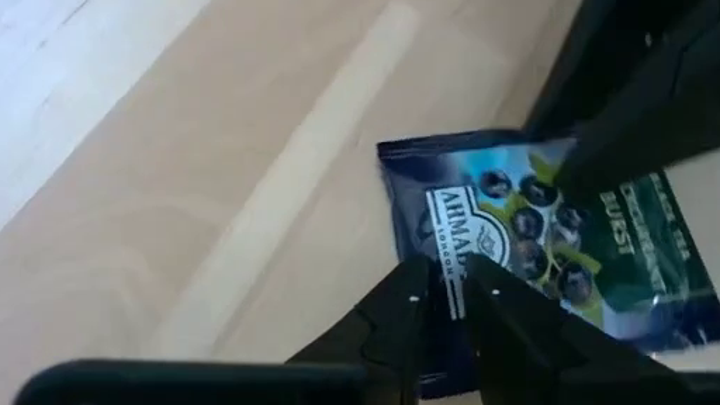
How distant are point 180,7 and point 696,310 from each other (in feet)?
0.506

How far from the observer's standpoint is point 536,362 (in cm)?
6.2

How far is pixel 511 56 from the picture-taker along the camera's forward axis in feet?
0.415

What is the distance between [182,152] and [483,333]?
0.270ft

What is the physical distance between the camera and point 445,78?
0.124m

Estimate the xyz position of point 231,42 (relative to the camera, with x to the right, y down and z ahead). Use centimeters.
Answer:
(-3.5, -4.3, 12.6)

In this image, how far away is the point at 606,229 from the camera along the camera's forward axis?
0.108 metres

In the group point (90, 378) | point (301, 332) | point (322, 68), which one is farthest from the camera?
point (322, 68)

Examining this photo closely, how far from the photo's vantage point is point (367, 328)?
68 millimetres

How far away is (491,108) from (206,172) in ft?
0.247

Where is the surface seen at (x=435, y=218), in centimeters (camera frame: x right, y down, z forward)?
(1.8, 0.4, 10.9)

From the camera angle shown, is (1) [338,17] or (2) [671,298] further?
(1) [338,17]

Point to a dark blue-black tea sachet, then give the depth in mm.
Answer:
[558,243], 106 mm

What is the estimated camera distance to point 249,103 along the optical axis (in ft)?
0.393

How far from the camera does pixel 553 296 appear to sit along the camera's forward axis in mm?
102

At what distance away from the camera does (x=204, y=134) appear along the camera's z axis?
0.117 meters

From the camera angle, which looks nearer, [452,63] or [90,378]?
[90,378]

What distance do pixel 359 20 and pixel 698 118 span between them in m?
0.089
